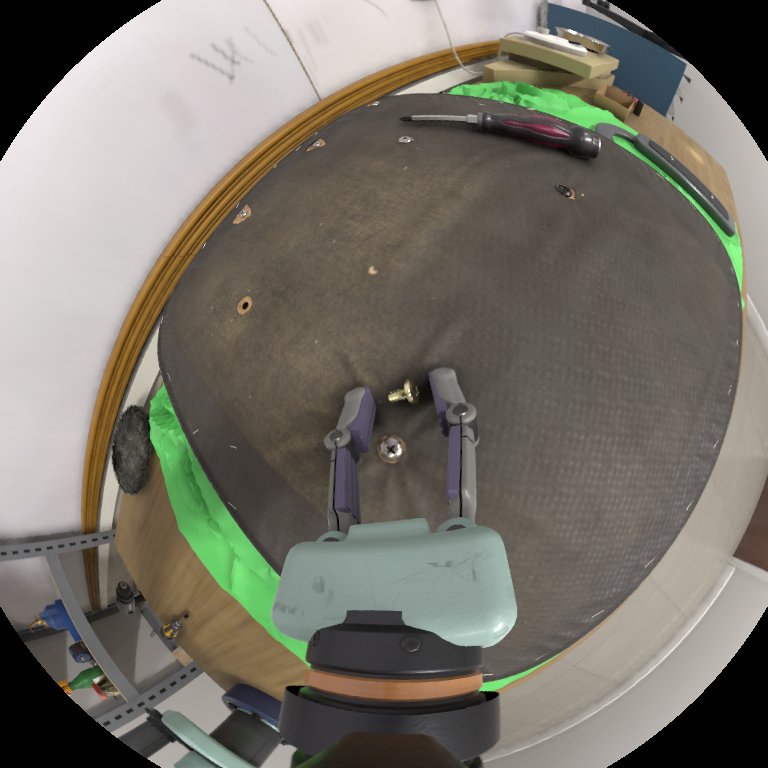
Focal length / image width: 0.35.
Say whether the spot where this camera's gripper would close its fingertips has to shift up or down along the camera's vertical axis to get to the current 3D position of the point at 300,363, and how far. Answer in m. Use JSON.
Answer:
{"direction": "up", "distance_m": 0.024}

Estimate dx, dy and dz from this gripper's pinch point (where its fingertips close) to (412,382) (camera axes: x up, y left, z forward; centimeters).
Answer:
(1.2, -0.6, 0.9)

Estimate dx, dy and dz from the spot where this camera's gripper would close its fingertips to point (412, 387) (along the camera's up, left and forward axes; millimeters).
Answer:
(10, -6, 7)

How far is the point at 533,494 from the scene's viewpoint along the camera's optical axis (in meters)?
0.12

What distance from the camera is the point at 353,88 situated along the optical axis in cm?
23.7

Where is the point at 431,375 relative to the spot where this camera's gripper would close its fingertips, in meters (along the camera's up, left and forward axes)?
(0.016, -0.015, 0.003)

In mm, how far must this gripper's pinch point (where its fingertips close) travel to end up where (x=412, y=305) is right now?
62

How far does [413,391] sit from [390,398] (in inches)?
0.56

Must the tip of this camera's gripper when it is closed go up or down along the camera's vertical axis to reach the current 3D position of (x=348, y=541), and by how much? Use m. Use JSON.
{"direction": "down", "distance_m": 0.027}

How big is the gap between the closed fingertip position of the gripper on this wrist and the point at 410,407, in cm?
1.5

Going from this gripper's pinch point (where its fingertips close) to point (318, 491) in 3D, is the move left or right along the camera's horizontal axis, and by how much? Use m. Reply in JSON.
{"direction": "left", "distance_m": 0.048}

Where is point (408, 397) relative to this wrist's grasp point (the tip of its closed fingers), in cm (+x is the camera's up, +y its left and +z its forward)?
(0.5, -0.4, 0.5)

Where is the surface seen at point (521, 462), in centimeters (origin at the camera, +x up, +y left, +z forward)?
(-4.2, -7.4, 12.7)

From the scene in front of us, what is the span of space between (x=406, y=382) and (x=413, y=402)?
0.01 metres

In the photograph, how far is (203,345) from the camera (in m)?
0.19

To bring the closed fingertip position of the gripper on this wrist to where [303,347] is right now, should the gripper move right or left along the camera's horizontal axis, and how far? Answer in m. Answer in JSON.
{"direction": "left", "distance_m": 0.060}

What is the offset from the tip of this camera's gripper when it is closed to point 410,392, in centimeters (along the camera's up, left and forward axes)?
(0.7, -0.5, 0.5)

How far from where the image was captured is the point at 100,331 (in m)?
0.23

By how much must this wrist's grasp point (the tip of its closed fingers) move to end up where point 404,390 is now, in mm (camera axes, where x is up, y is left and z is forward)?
(8, -2, 10)
